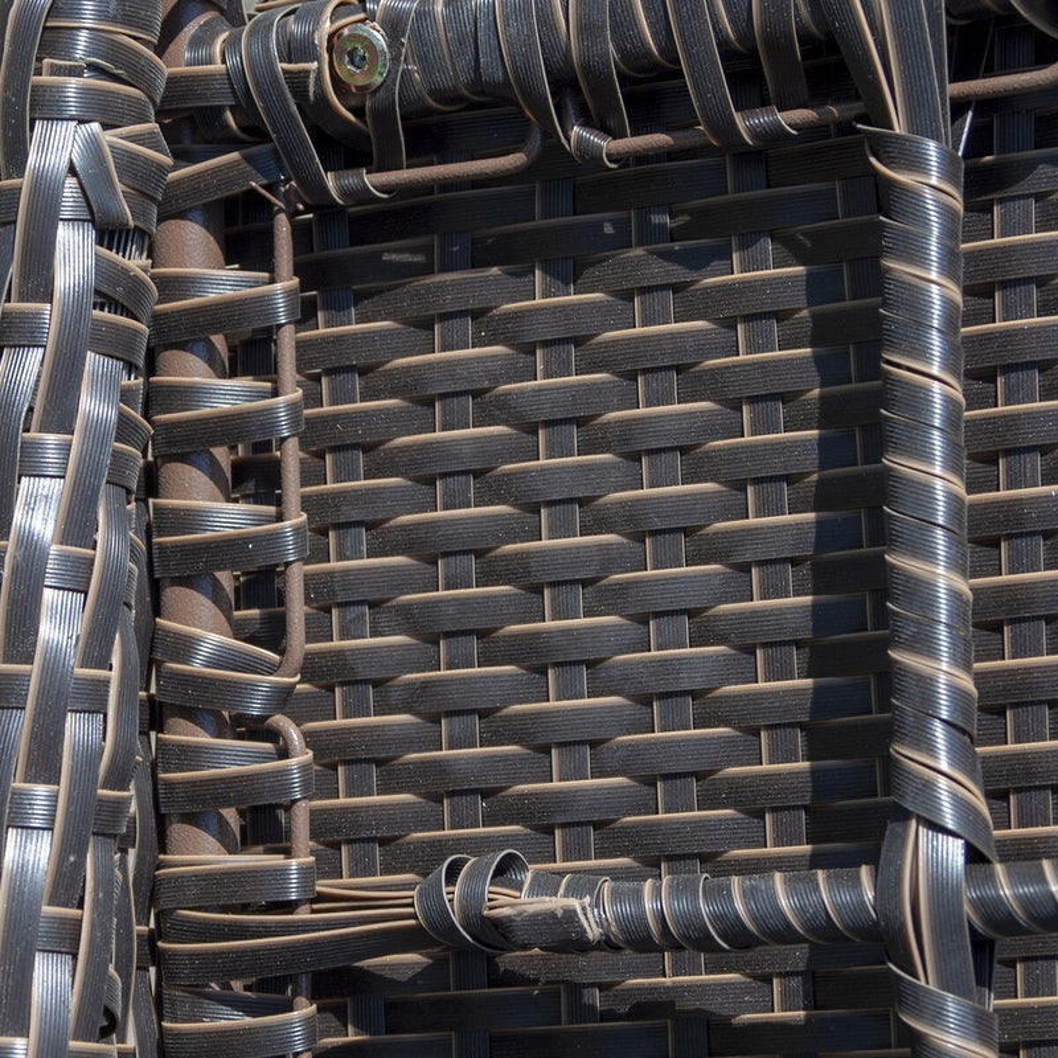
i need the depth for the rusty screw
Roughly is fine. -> Approximately 46 cm
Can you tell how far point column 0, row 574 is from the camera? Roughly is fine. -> Approximately 44 cm
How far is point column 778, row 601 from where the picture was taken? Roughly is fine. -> Approximately 46 cm
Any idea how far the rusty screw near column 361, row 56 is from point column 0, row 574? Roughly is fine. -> Approximately 12 cm
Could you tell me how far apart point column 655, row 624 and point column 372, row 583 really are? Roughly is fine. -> Approximately 6 cm
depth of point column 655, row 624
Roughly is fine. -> Approximately 47 cm
